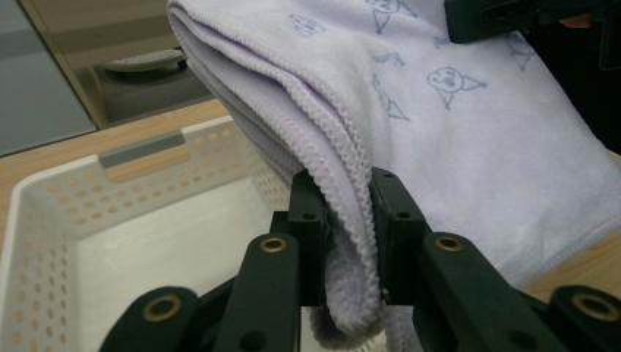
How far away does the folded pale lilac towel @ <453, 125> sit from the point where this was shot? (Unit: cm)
14.2 cm.
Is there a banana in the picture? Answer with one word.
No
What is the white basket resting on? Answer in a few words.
A light wooden surface
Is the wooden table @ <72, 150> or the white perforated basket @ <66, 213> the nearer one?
The white perforated basket.
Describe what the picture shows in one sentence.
A black gripper pinches a folded pale lilac cloth with small blue drawings on it, beside a white perforated basket on a light wooden surface.
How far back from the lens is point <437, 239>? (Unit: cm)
7.1 cm.
